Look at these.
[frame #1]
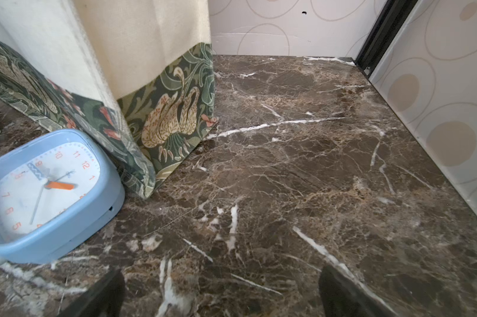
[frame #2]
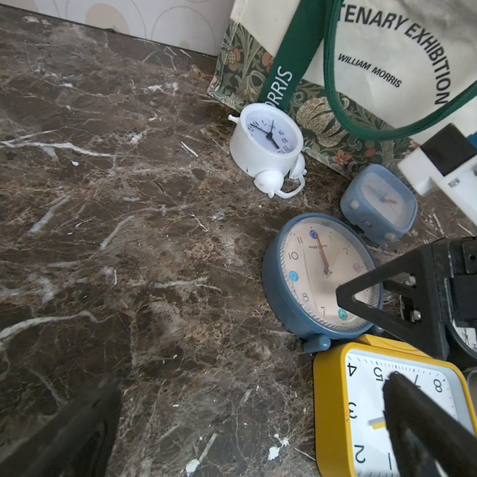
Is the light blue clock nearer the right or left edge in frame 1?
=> left
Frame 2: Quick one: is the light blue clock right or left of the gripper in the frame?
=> right
